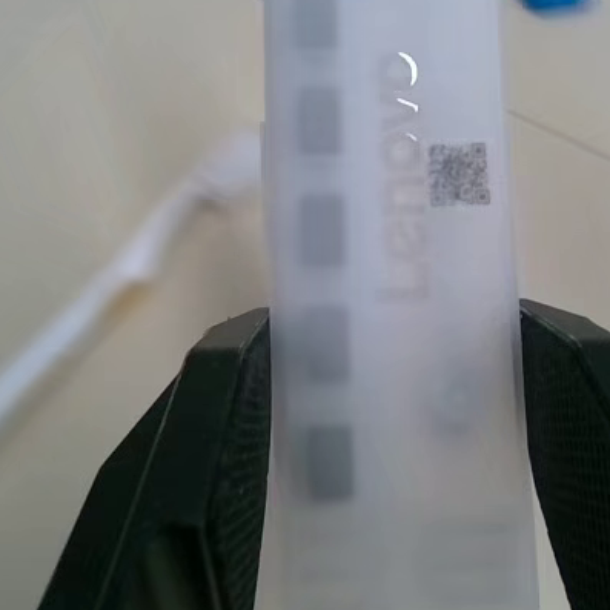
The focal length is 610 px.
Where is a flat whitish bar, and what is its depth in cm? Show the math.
Pixel: (391, 212)
Endpoints: (272, 274), (511, 262)
Span in pixels = √((511 − 272)² + (274 − 262)²) = 239 px
Real span ≈ 3.6 cm
Depth = focal length × real span / span in pixels = 610 × 3.6 / 239 = 9.2 cm
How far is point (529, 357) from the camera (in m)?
0.088
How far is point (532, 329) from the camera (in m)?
0.086
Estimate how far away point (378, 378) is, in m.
0.089
